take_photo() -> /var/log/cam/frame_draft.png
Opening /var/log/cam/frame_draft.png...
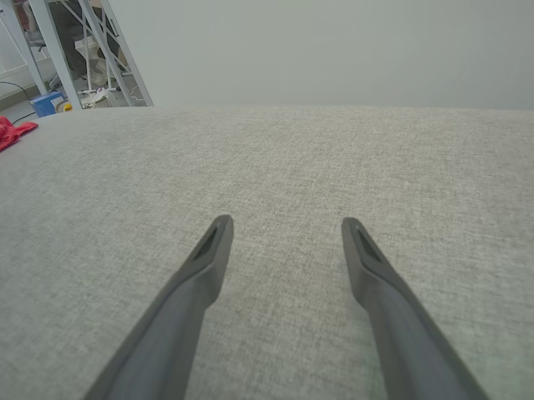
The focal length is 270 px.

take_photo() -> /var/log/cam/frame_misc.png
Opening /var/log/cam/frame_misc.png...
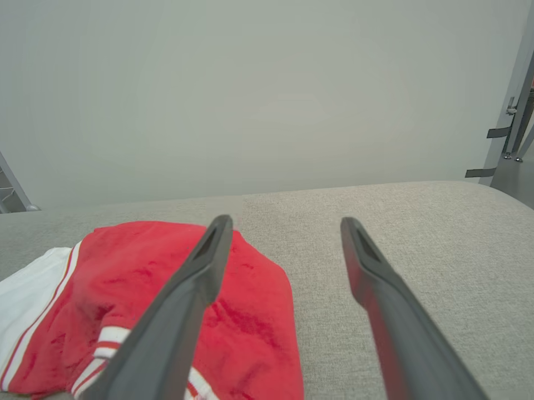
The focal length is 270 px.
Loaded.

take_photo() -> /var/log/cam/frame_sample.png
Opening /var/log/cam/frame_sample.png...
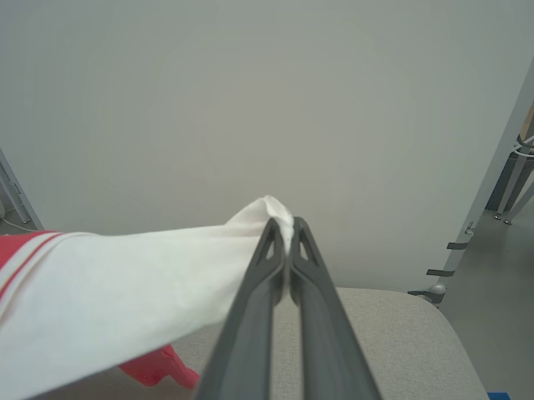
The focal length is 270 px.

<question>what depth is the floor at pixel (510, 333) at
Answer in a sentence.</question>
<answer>From the viewpoint of this photo, the floor at pixel (510, 333) is 31.3 inches away.</answer>
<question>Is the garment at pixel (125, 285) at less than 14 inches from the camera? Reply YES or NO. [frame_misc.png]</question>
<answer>YES.</answer>
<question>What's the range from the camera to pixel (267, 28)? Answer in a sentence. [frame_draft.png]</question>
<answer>Measured from the camera, pixel (267, 28) is 16.9 inches away.</answer>
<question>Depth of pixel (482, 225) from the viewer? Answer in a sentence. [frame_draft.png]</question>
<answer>Pixel (482, 225) is at a depth of 4.2 inches.</answer>
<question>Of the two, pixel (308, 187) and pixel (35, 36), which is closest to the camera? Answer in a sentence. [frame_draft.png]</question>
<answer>Pixel (308, 187) and pixel (35, 36) differ in depth, and the closer of them is pixel (308, 187).</answer>
